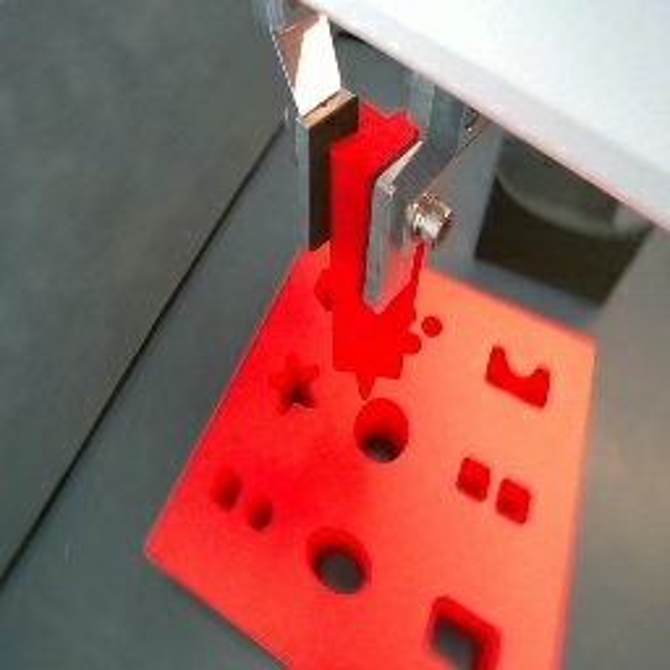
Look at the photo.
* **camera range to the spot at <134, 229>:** 36.5 centimetres
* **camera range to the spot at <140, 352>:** 37.0 centimetres
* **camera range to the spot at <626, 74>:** 6.1 centimetres
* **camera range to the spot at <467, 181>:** 44.4 centimetres
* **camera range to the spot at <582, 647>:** 26.0 centimetres
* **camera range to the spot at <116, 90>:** 36.4 centimetres
